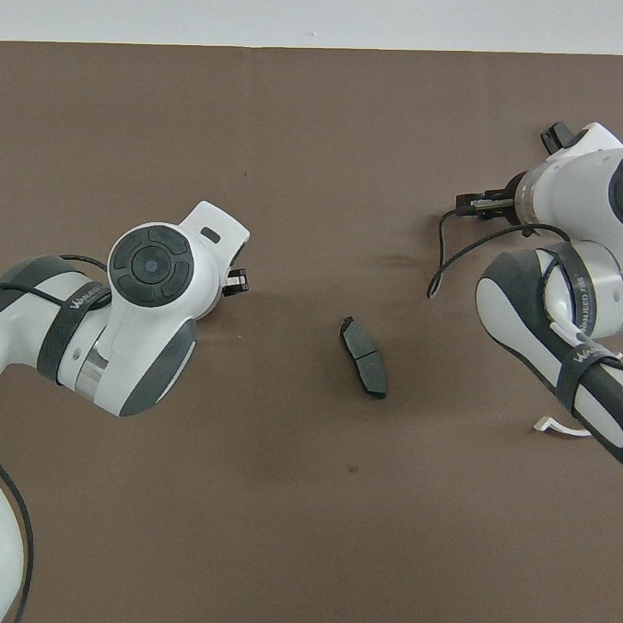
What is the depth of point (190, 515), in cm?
84.1
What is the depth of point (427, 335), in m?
0.873
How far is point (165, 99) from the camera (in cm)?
92.3
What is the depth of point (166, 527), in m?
0.838
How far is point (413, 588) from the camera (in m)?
0.828
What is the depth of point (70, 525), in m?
0.834
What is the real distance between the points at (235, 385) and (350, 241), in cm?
25.8
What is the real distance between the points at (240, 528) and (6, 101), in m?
0.686
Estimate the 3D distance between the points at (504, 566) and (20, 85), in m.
0.947
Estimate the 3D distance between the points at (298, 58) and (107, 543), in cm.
72.9
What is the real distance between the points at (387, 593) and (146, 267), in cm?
58.0
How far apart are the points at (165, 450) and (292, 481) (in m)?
0.176
